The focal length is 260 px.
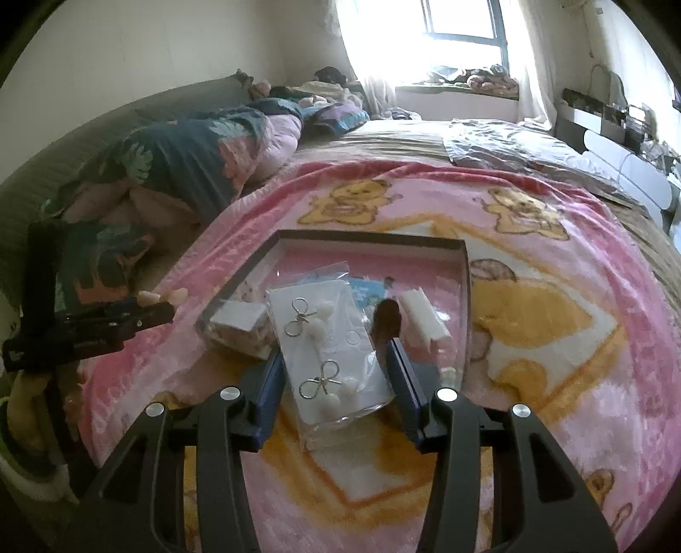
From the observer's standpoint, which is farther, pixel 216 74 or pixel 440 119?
pixel 440 119

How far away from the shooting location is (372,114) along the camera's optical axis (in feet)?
7.026

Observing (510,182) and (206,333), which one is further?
(510,182)

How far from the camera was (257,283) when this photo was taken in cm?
38.7

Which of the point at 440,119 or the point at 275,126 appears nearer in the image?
the point at 275,126

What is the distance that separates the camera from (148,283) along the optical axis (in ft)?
1.547

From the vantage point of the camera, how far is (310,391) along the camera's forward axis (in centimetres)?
9.7

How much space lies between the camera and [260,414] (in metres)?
0.070

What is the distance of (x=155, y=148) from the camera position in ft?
1.328

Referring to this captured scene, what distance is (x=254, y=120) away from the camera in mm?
611

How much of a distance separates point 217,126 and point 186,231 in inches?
11.38

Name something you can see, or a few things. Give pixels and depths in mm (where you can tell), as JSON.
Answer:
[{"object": "white earring card", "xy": [328, 345], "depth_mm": 108}, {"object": "matt dark cardboard tray", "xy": [366, 238], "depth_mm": 383}, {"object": "fuzzy pink fleece blanket", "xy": [553, 383]}]

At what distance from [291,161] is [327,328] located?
96.4cm

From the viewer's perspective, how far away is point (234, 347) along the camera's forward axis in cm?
25.5

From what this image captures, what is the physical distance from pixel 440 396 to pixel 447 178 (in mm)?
615

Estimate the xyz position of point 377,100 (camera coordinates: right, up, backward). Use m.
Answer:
(0.386, 1.757, -2.106)

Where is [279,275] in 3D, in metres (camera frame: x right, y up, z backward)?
(-0.090, 0.006, -0.394)

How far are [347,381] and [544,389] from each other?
9.05 inches
